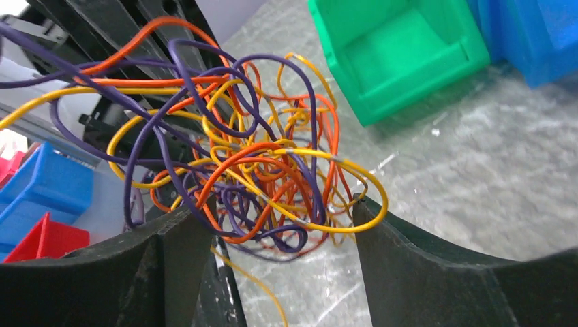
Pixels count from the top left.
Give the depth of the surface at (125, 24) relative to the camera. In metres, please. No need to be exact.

0.15

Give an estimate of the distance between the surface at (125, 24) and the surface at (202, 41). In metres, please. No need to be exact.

0.05

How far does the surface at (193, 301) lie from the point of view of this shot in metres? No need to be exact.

0.12

